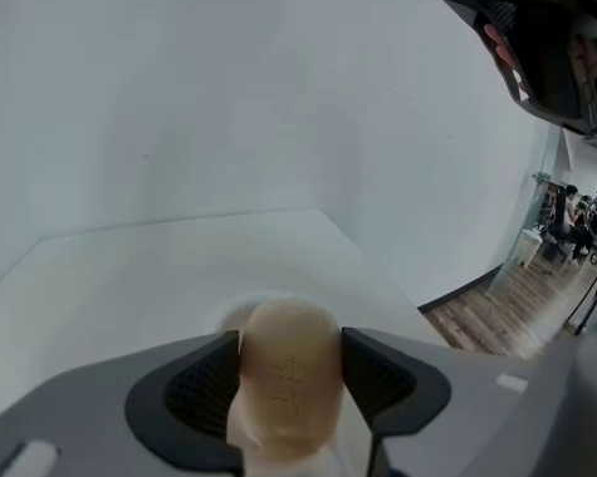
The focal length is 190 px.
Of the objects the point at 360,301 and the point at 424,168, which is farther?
the point at 424,168

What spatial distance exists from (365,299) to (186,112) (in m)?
0.49

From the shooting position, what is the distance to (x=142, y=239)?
34.9cm

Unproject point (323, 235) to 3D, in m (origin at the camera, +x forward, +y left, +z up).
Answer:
(0.418, -0.056, 0.007)

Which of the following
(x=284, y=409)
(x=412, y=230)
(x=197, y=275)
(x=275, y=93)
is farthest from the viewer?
(x=412, y=230)

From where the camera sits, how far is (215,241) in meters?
0.37

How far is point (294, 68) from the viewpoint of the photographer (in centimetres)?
32.8

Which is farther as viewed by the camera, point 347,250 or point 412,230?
point 412,230

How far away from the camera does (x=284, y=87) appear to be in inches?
13.58

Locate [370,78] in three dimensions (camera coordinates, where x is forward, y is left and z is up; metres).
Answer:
(0.370, -0.175, 0.393)

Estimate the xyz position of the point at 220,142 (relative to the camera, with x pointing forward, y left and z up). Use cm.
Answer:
(36.8, 16.7, 20.9)

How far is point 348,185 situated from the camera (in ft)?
1.64

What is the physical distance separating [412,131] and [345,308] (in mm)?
531

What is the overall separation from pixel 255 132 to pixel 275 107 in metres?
0.07

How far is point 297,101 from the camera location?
366 millimetres

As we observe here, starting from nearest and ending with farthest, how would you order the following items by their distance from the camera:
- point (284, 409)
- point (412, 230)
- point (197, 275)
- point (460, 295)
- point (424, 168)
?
point (284, 409) → point (197, 275) → point (424, 168) → point (412, 230) → point (460, 295)

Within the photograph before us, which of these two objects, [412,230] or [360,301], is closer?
[360,301]

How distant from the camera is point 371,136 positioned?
44.6 cm

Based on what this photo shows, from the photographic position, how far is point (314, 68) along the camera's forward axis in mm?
336

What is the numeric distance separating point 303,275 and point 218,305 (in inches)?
5.71

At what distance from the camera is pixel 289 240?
0.39 meters

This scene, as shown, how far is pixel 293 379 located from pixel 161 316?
0.833 feet
